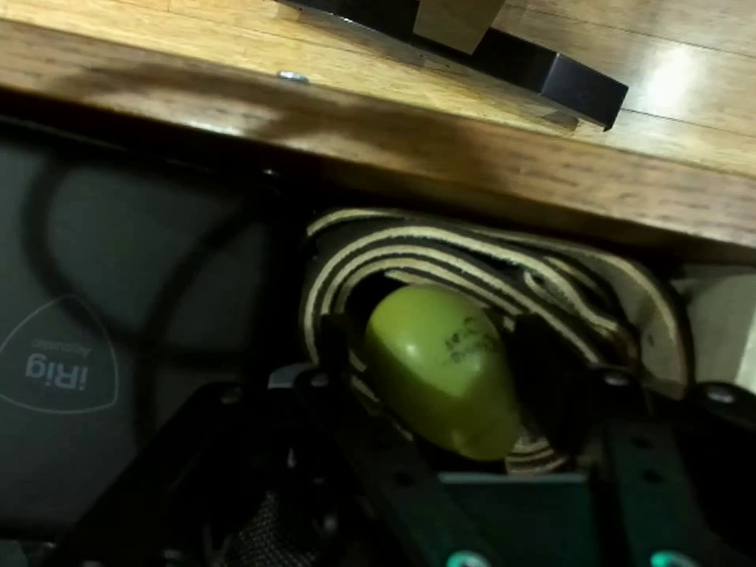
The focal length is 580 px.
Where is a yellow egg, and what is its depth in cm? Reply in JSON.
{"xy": [441, 369], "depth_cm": 15.2}
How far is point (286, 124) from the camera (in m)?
0.130
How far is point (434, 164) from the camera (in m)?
0.130
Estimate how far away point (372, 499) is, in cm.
8.4
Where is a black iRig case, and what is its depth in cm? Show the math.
Pixel: (53, 331)
Edges: (17, 536), (98, 144)
Apparent size = sqrt((98 - 17)^2 + (536 - 144)^2) = 400 px
True size ≈ 11.0 cm
Depth = focal length * true size / apparent size = 580 * 11.0 / 400 = 15.9 cm
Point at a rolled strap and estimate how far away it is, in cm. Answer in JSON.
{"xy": [431, 245], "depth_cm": 17.7}
